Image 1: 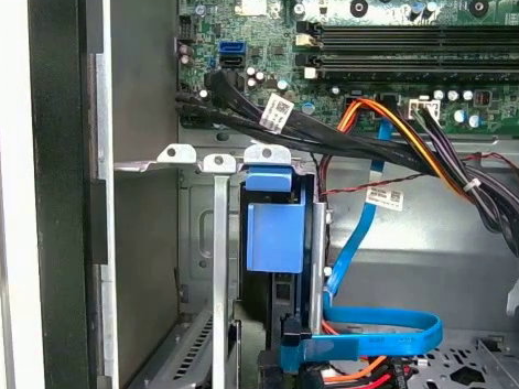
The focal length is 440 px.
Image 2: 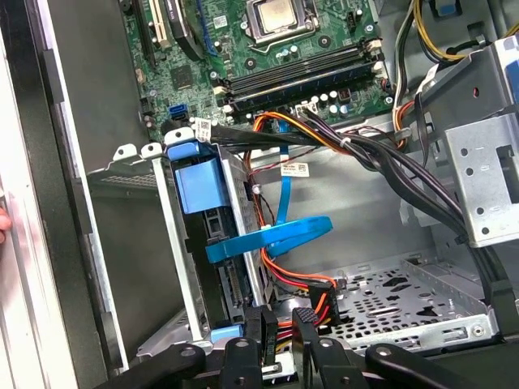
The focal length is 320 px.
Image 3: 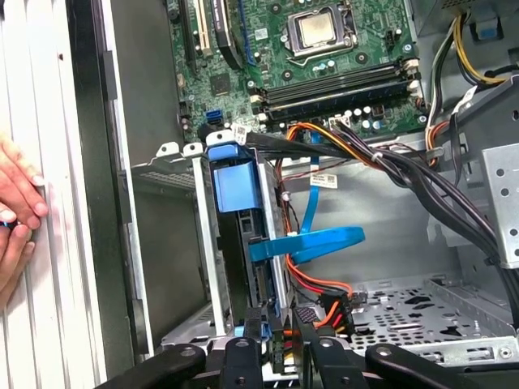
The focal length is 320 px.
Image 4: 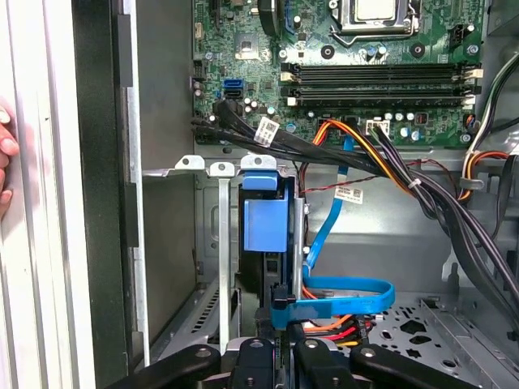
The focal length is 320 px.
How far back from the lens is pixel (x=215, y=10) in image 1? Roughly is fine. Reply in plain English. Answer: Looks like 0.30m.
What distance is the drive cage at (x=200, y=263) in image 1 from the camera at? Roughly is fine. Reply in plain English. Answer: The camera is 0.33m from the drive cage at (x=200, y=263) in image 1.
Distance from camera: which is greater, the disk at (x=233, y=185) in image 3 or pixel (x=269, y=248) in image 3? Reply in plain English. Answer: The disk at (x=233, y=185) in image 3 is the farther one.
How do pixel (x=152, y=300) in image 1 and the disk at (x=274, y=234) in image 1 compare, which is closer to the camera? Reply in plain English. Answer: The disk at (x=274, y=234) in image 1 is nearer.
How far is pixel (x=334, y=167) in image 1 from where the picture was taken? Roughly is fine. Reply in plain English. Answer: About 0.32m from the camera.
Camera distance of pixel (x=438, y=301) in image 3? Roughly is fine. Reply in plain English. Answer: That's 0.26m.
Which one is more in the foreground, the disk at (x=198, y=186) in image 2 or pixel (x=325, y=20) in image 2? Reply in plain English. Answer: The disk at (x=198, y=186) in image 2 is closer to the camera.
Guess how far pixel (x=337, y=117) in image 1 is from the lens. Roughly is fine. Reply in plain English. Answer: Depth: 0.29m.
